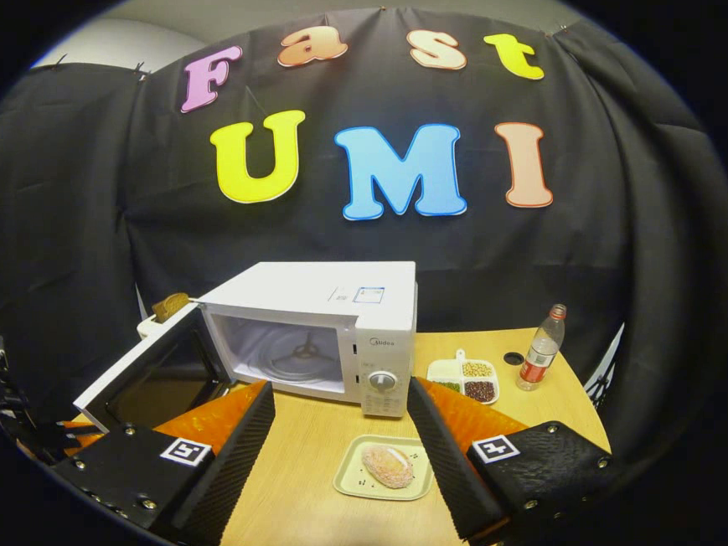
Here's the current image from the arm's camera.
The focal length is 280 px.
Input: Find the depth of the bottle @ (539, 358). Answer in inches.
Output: 15.7 inches
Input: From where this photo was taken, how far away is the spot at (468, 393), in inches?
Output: 17.4 inches
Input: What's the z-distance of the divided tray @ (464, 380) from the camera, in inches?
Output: 18.8 inches
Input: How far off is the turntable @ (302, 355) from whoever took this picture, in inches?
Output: 21.4 inches
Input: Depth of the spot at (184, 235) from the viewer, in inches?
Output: 28.2 inches
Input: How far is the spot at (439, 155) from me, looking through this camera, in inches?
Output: 23.3 inches
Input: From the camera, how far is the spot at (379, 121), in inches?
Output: 22.7 inches
